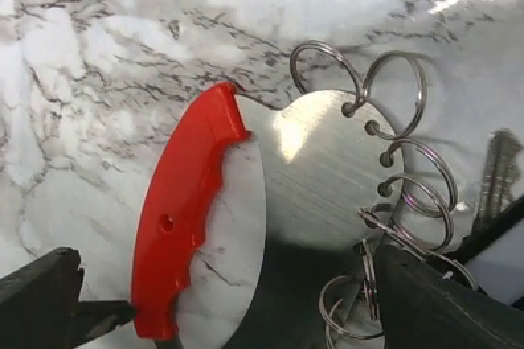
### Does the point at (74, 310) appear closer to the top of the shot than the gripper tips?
no

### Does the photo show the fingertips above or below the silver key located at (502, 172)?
below

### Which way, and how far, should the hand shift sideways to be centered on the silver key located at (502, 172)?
right 0.069 meters

